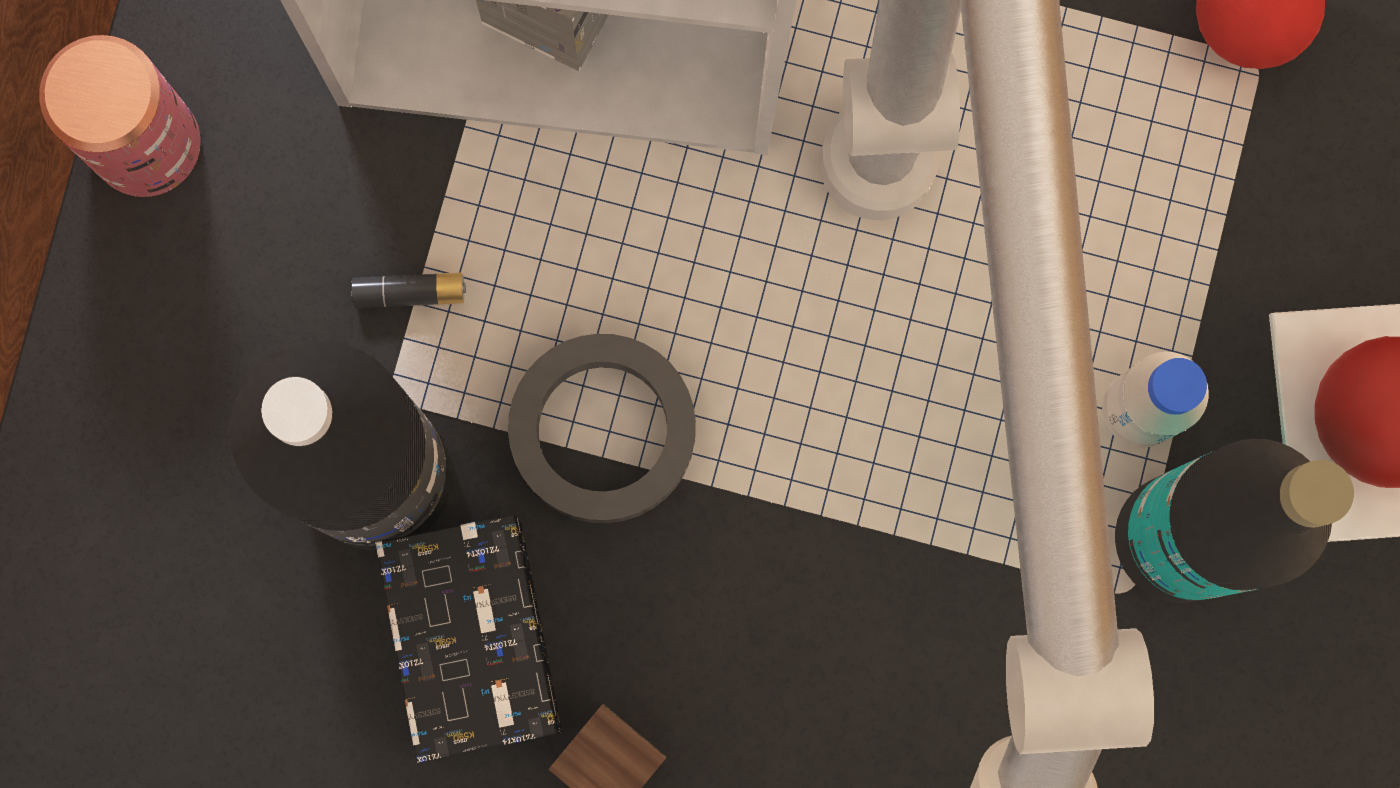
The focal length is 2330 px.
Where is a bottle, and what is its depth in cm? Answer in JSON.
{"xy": [1231, 521], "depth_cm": 115.5}
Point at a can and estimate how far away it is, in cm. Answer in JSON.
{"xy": [120, 115], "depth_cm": 127.5}
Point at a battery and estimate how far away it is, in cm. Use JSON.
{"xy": [408, 290], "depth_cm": 136.8}
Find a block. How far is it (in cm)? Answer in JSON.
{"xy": [607, 755], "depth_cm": 130.7}
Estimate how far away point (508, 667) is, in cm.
128.9
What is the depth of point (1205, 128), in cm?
140.7
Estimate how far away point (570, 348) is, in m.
1.359
